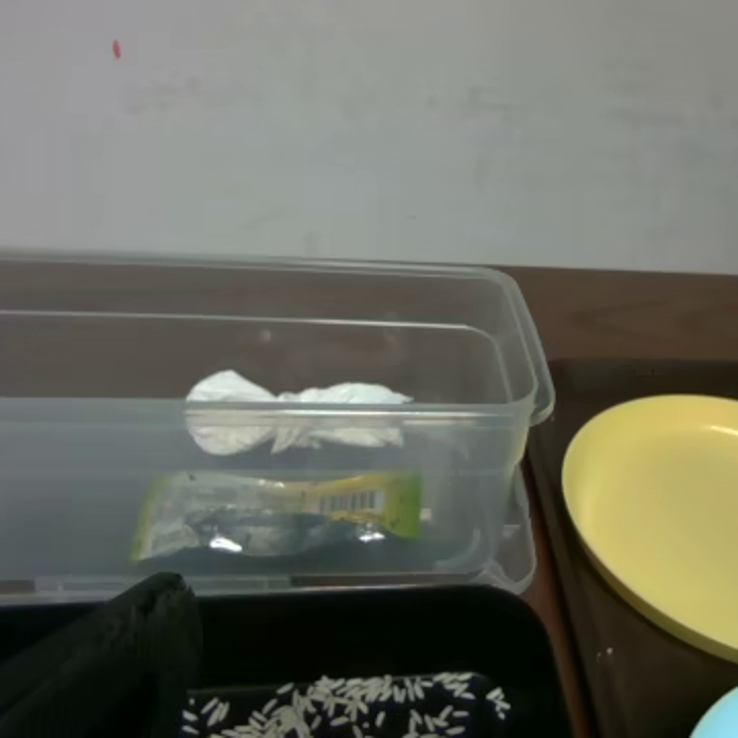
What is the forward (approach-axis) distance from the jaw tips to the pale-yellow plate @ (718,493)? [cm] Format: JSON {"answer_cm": 22.4}
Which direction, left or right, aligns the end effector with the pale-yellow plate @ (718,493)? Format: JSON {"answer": "right"}
